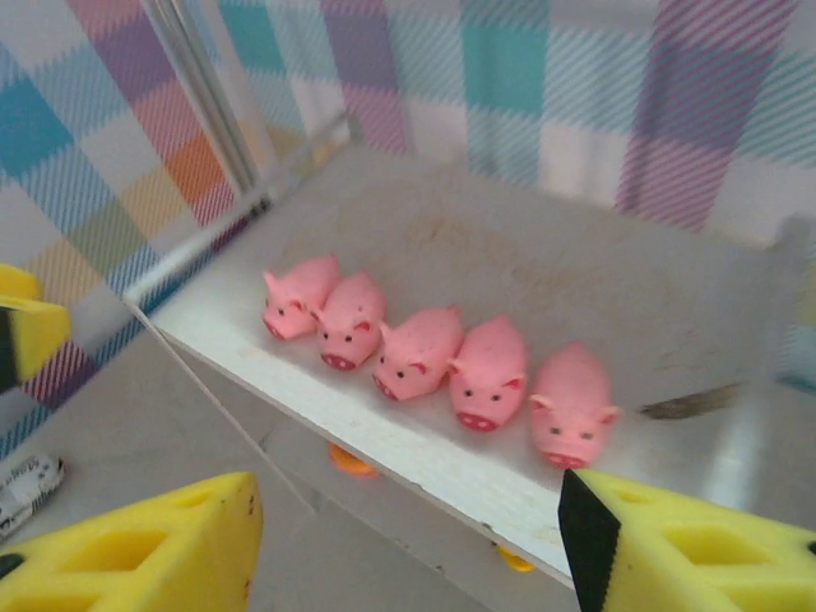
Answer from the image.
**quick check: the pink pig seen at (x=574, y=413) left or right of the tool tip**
right

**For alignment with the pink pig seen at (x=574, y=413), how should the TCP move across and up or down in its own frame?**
right by 64 mm, down by 48 mm

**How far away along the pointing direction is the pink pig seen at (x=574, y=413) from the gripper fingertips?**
86 mm

